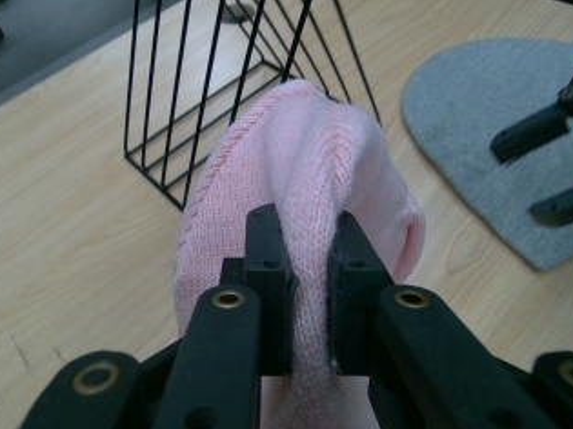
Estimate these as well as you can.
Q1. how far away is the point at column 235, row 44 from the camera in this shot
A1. 0.466 m

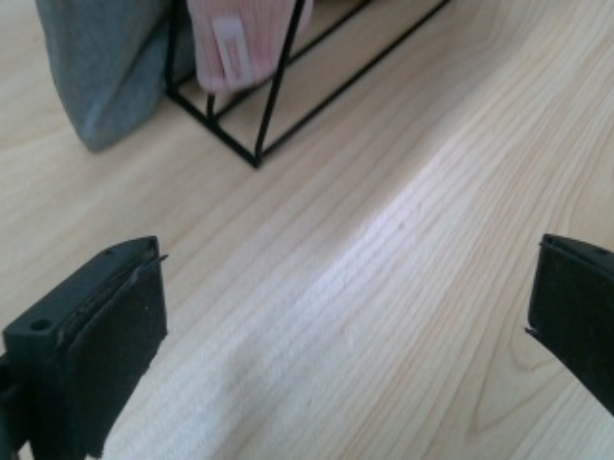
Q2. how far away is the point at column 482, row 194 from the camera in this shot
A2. 0.184 m

